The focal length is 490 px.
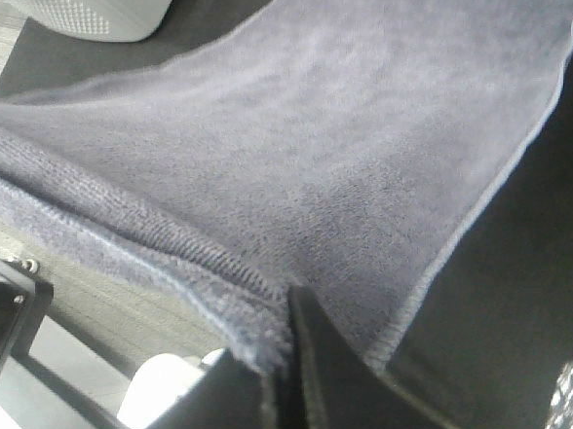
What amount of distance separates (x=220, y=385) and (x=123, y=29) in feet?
1.947

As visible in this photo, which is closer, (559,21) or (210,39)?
(559,21)

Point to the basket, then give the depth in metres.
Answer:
[98,6], 0.537 metres

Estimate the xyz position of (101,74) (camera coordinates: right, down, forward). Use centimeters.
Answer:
(-24.0, -18.3, 63.2)

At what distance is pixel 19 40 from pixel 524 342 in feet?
2.502

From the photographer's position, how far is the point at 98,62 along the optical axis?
64.6 cm

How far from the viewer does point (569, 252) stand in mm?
393

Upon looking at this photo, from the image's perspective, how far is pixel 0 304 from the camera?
1.568 ft

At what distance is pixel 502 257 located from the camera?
1.346 feet

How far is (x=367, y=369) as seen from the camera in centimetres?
8.3

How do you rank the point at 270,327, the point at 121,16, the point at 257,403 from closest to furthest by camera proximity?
the point at 257,403, the point at 270,327, the point at 121,16

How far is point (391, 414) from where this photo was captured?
0.226 feet

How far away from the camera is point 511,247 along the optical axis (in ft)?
1.344

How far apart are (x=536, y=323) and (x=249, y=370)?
375 millimetres

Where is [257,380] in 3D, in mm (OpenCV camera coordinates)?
(-5, 26, 78)

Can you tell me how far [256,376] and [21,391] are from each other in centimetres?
49.1

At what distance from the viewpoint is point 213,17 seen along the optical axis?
58.5 centimetres

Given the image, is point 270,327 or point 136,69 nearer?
point 270,327
